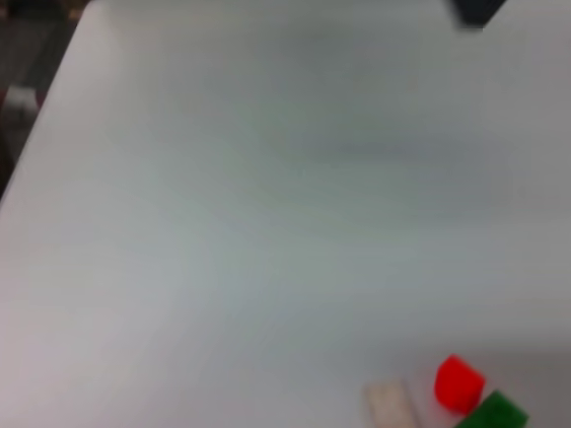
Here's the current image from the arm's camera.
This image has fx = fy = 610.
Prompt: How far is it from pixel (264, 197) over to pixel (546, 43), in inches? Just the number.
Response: 10.0

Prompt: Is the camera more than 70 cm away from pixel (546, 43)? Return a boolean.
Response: false

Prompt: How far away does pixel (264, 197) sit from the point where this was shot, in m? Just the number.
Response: 0.339

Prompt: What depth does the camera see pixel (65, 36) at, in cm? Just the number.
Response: 209.7

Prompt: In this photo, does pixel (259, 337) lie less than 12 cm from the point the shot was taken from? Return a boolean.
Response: false

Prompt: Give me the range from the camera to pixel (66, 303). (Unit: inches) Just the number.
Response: 11.5

